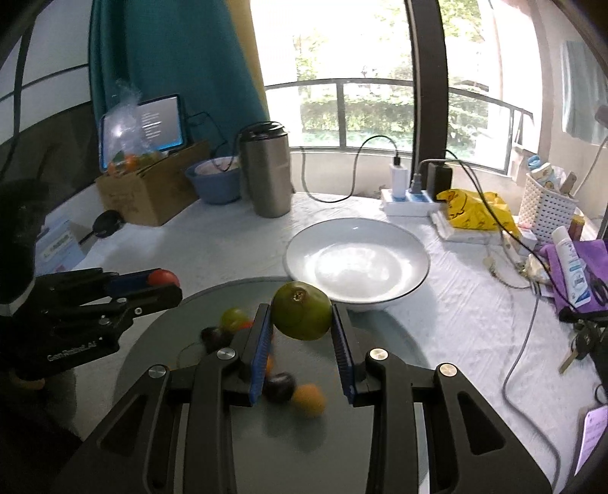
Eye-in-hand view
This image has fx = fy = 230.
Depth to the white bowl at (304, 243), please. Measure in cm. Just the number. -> 31.7
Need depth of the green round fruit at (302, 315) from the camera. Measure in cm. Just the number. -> 10.5
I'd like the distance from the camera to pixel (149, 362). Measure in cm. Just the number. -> 19.1
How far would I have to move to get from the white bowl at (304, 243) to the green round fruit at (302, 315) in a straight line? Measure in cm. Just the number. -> 21.5
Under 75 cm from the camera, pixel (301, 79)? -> No
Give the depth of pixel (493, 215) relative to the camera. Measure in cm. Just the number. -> 24.6
